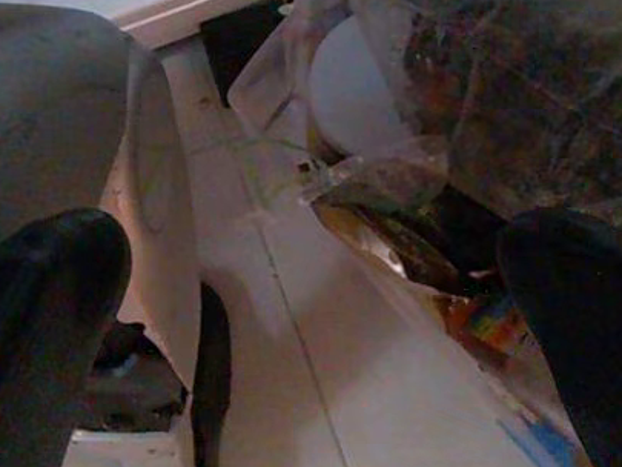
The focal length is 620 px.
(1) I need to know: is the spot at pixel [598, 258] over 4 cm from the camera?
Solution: yes
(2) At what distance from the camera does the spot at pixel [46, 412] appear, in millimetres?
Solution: 75
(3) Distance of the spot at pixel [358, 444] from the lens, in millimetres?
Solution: 523
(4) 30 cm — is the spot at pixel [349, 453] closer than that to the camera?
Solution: no
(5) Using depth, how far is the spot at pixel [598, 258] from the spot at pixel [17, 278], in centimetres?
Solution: 7
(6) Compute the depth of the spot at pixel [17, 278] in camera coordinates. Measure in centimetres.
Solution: 7
